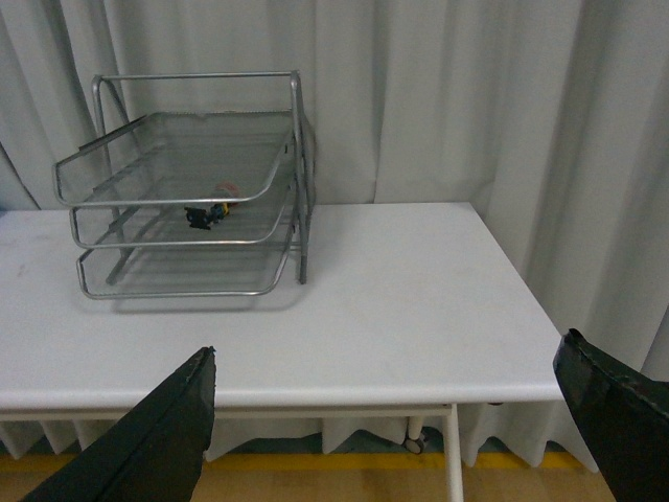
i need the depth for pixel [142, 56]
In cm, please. 62.6
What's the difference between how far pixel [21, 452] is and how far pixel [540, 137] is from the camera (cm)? 48.6
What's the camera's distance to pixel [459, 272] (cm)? 60.8
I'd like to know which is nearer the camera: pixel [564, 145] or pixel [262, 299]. pixel [262, 299]
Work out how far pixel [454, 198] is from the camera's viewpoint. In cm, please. 80.6
